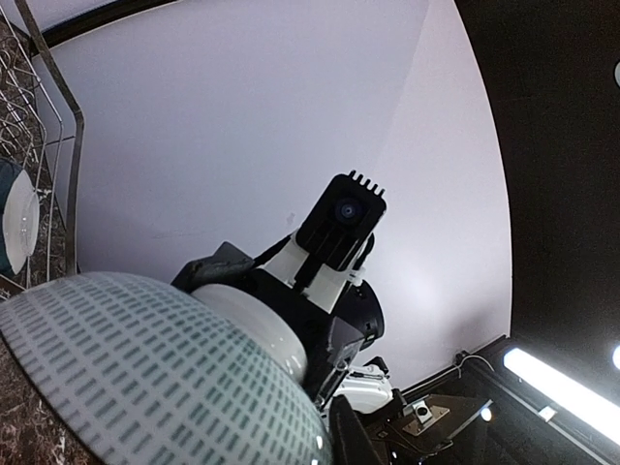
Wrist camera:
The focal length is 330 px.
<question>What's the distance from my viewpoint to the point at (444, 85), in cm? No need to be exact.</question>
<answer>Maybe 65 centimetres.</answer>
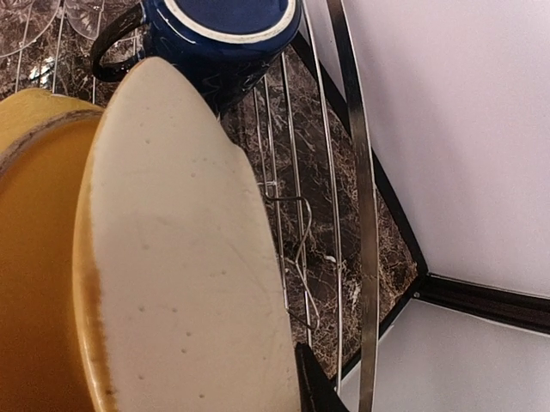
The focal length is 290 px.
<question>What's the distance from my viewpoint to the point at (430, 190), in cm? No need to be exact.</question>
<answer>Maybe 29 centimetres.</answer>
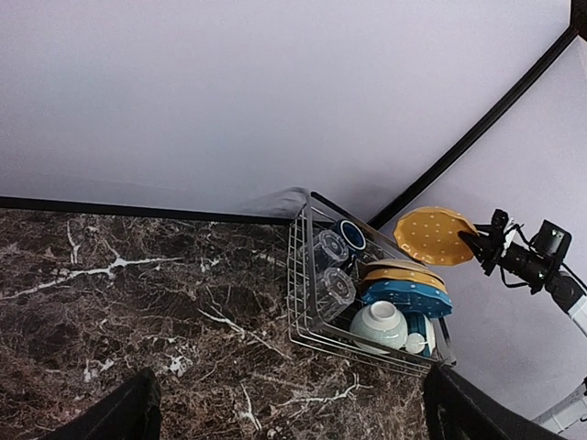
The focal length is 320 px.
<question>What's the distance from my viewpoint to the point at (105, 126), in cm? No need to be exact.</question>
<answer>Maybe 35 centimetres.</answer>
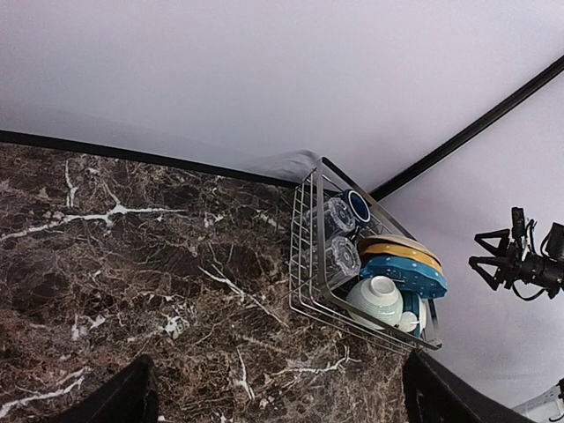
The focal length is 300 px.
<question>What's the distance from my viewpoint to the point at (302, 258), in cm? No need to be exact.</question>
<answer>Maybe 50 centimetres.</answer>
